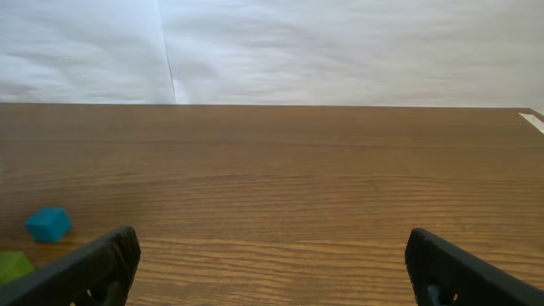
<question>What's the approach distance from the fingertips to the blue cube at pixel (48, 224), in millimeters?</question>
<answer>That'd be 151 mm.</answer>
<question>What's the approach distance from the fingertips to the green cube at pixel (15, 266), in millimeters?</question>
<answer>That'd be 101 mm.</answer>
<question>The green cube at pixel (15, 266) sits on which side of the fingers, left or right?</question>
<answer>For the green cube at pixel (15, 266), it's left.</answer>
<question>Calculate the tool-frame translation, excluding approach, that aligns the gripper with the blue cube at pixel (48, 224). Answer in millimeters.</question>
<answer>Go 245 mm left and 134 mm down.</answer>
